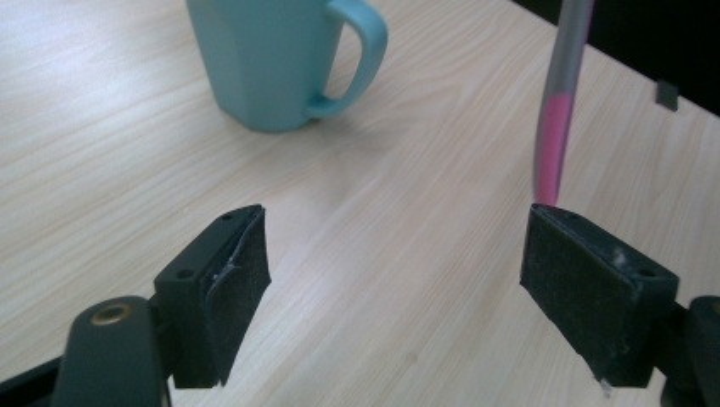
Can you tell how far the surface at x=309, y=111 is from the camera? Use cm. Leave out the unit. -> 22.5
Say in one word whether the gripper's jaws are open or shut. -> Open
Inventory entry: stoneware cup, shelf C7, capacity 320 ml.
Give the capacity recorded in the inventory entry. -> The recorded capacity is 320 ml.
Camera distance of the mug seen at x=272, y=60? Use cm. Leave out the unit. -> 18.3
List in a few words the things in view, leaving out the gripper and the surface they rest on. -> Teal mug, pink-and-grey stick, small dark piece
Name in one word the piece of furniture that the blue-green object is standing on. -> Table
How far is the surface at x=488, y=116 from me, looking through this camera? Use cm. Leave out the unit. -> 29.2
